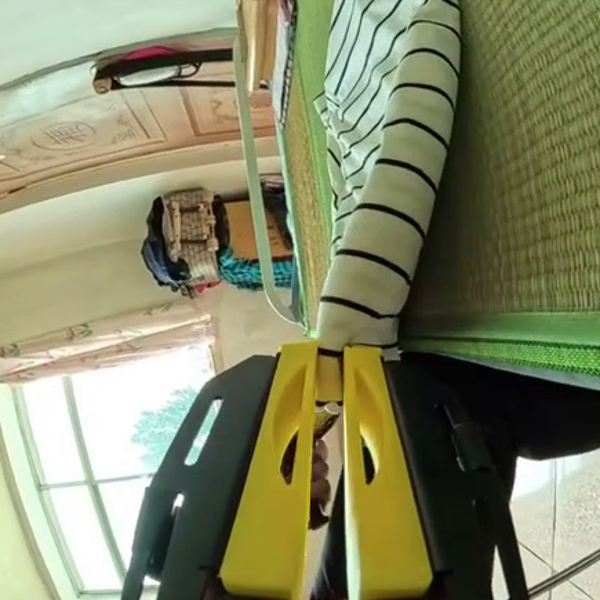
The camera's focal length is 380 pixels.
**Question:** How much is the distance from the spot at pixel (43, 426) to the spot at pixel (426, 54)? (Unit: centimetres) Tell me briefly.
**Answer:** That's roughly 442.7 centimetres.

**Question:** What's the camera's distance to the spot at pixel (43, 426)? (Unit: centimetres) Tell me briefly.
**Answer:** It's roughly 336.5 centimetres from the lens.

**Question:** Tell me how far into the scene the spot at pixel (130, 131) sits, measured from the camera. (Unit: centimetres) Tell me briefly.
**Answer:** 183.2 centimetres, roughly.

**Question:** Range to the spot at pixel (557, 62)? (Unit: centimetres) Tell me briefly.
**Answer:** The camera is 13.8 centimetres from the spot at pixel (557, 62).

**Question:** i need the depth for the spot at pixel (426, 54)
(Unit: centimetres) Tell me briefly.
**Answer:** 21.3 centimetres or so.

**Question:** Need depth of the spot at pixel (541, 145) from the camera. (Unit: centimetres) Tell me briefly.
**Answer:** It's 15.9 centimetres away.

**Question:** The spot at pixel (374, 20) and the spot at pixel (120, 519): which one is nearer to the camera? Tell me briefly.
**Answer:** That would be the spot at pixel (374, 20).

